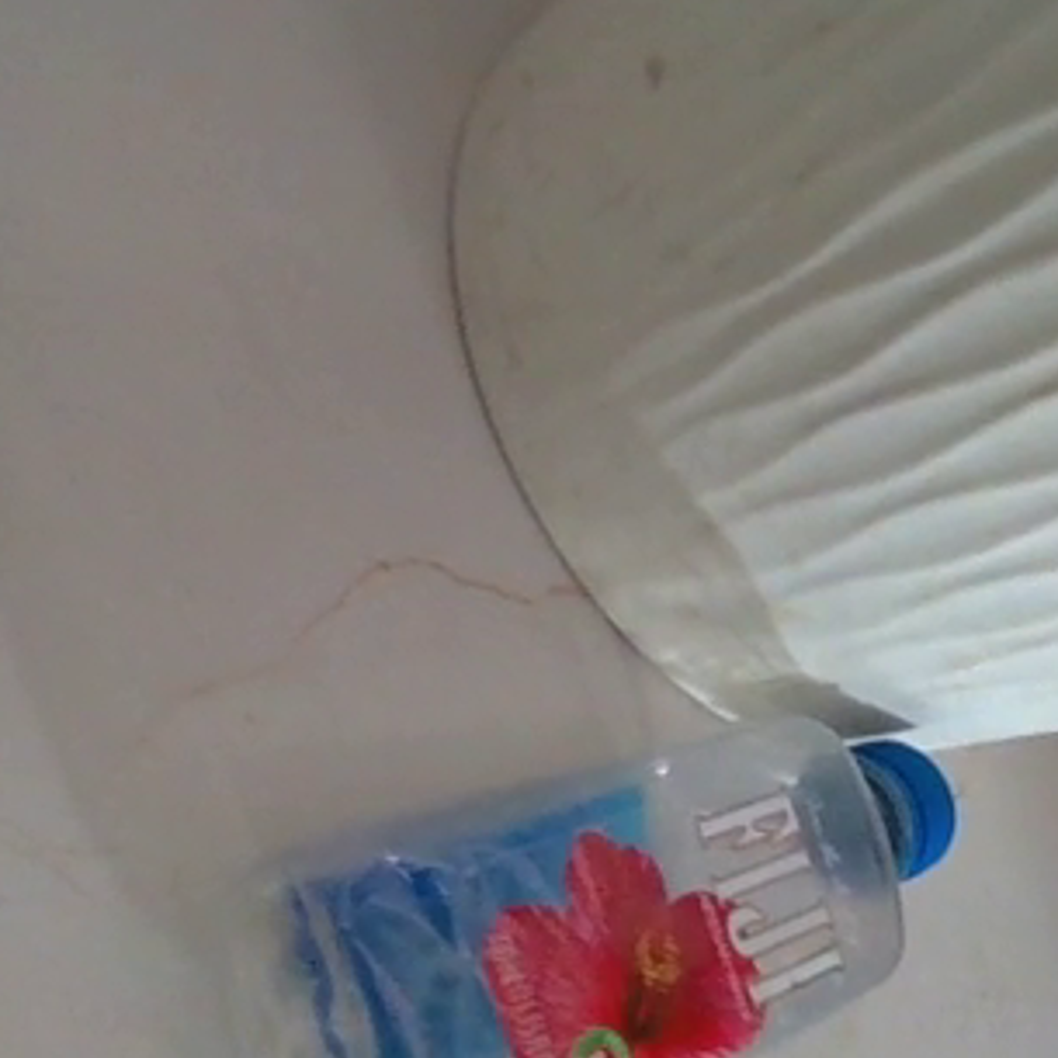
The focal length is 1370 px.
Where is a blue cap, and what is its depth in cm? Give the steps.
Location: (907, 782)
Opposite edges: (890, 741), (937, 861)
Span in pixels = sqrt((937 - 890)**2 + (861 - 741)**2) = 129 px
True span ~ 2.6 cm
Distance from the camera = focal length * true span / span in pixels = 1370 * 2.6 / 129 = 27.6 cm
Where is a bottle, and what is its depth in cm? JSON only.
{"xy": [483, 983], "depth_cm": 19.7}
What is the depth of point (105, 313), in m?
0.252
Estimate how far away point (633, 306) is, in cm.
26.2
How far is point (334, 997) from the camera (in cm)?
19.7
